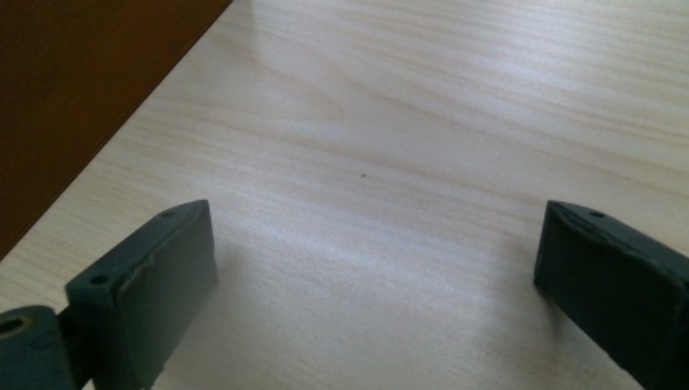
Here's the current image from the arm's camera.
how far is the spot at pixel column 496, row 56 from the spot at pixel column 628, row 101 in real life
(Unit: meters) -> approx. 0.050 m
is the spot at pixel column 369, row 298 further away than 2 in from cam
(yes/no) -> yes
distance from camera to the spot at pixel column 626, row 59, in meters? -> approx. 0.140 m
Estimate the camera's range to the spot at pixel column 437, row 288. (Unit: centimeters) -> approx. 10.2 cm
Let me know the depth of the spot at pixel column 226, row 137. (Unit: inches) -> approx. 5.0 in
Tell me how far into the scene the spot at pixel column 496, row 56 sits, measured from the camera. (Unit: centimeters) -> approx. 14.2 cm
